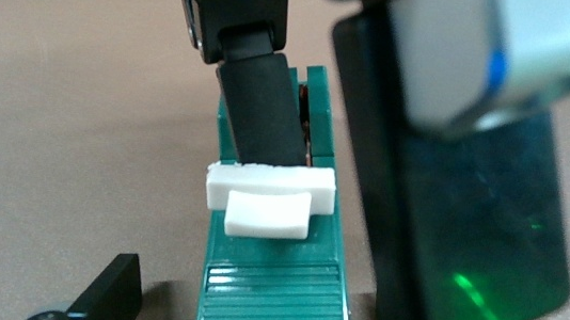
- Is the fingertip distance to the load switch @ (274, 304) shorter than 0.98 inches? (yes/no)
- no
